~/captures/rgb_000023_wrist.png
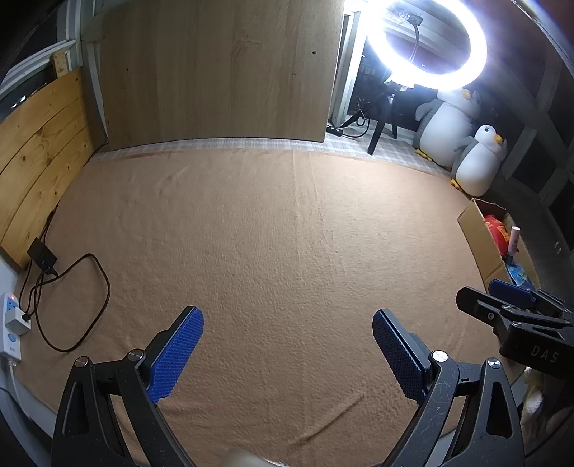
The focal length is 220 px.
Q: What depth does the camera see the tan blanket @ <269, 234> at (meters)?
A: roughly 0.303 meters
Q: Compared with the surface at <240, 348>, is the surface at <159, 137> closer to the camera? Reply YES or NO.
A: NO
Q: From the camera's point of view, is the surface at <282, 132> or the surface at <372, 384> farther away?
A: the surface at <282, 132>
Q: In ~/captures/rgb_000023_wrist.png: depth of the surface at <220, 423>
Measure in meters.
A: roughly 0.162 meters
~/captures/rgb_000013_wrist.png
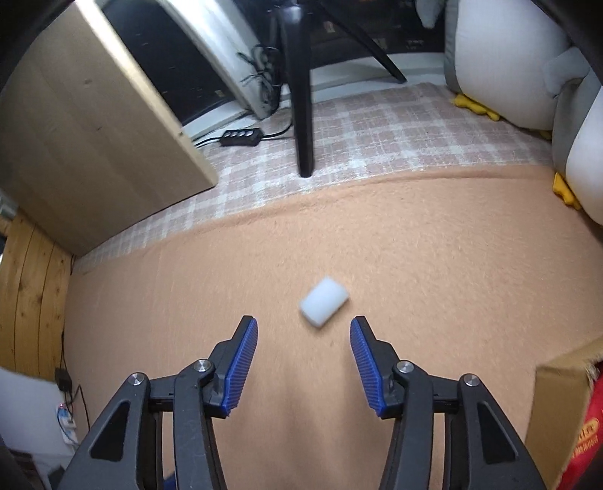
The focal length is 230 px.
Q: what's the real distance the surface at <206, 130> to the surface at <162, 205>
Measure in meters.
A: roughly 0.137 meters
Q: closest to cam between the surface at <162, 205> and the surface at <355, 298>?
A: the surface at <355, 298>
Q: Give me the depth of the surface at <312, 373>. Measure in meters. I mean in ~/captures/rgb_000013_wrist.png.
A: roughly 0.146 meters
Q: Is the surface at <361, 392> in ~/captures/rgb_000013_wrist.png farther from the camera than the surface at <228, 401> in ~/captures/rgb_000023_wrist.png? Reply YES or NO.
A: NO
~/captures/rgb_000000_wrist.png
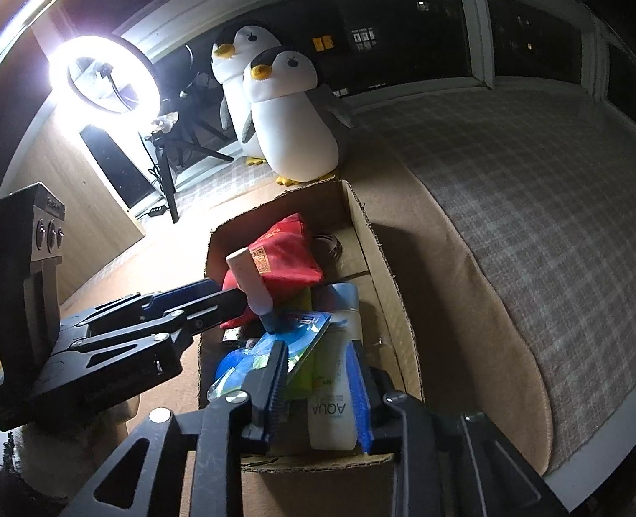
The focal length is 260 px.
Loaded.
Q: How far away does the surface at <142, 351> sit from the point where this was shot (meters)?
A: roughly 0.079 meters
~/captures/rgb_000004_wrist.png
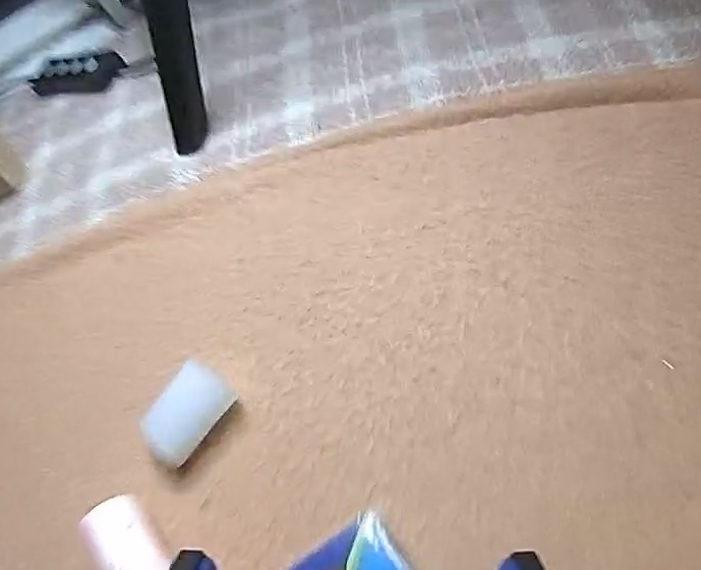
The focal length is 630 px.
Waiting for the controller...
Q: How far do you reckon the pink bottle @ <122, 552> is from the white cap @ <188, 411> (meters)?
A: roughly 0.047 meters
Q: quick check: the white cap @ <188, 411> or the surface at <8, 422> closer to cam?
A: the white cap @ <188, 411>
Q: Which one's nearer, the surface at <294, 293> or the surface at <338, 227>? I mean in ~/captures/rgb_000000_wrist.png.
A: the surface at <294, 293>
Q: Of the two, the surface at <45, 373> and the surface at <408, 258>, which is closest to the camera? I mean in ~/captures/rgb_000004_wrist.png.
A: the surface at <408, 258>
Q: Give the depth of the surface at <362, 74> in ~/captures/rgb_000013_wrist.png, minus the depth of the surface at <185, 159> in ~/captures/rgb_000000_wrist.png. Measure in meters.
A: -0.360 meters
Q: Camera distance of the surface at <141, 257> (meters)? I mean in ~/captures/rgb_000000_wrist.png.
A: roughly 0.461 meters
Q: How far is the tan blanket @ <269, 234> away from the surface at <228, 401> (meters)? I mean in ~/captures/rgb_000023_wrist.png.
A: roughly 0.218 meters
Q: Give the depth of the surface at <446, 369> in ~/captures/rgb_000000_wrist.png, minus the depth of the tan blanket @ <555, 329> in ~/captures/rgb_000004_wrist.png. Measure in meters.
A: 0.025 meters
